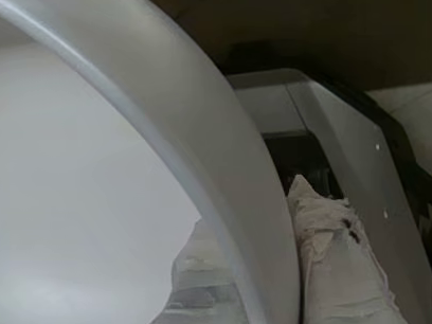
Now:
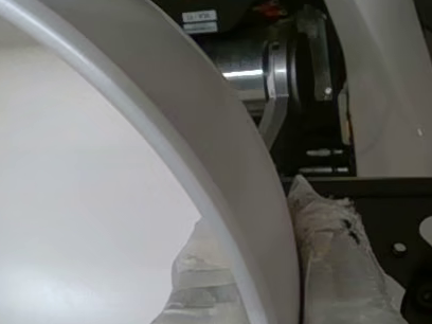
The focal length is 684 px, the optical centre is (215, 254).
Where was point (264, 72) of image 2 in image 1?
hidden
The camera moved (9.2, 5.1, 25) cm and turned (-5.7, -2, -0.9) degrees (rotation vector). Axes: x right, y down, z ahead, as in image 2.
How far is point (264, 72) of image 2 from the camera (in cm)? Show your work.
Match in image 1: hidden, so can't triangulate
Depth by eye ≈ 82.6 cm
